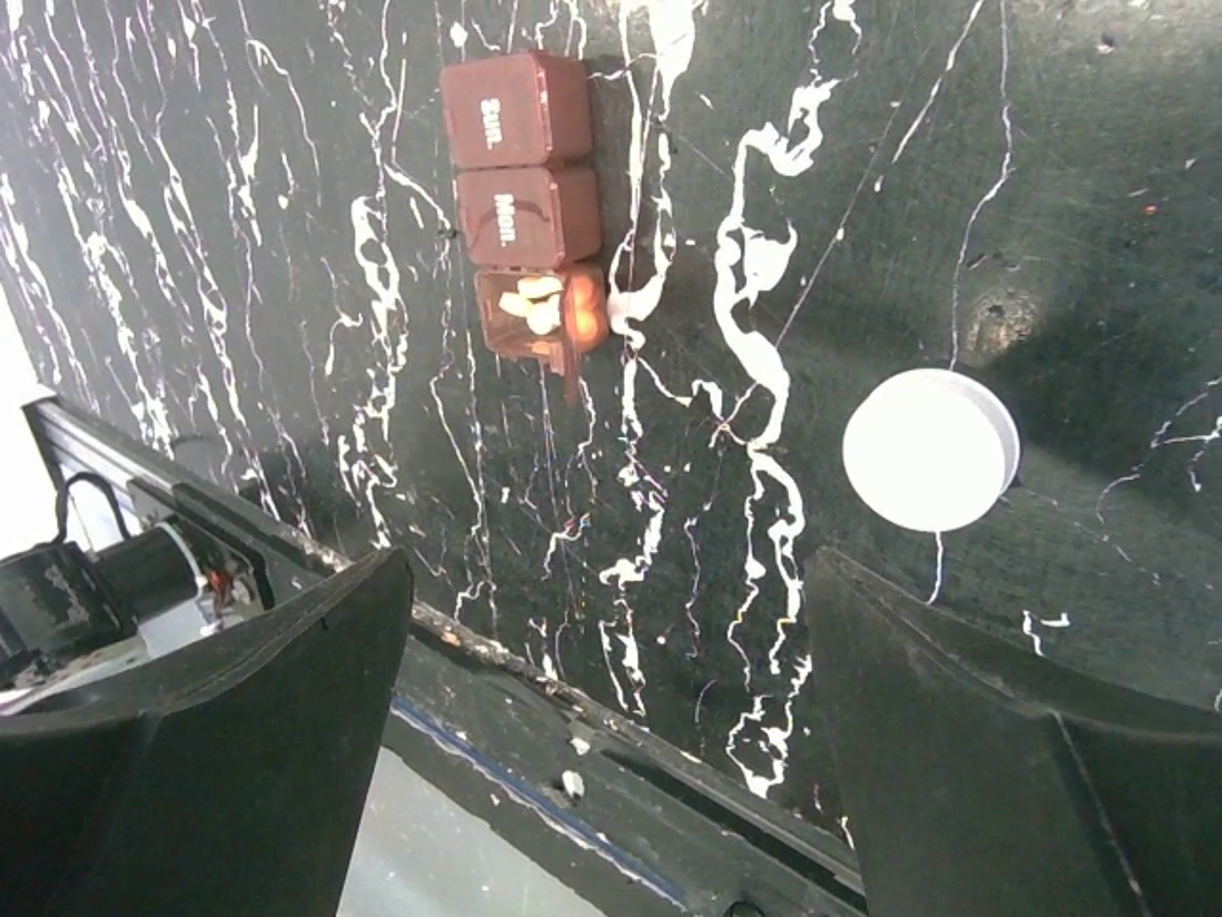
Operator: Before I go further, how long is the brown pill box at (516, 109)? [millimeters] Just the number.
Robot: 43
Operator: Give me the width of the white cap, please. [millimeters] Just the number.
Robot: 39
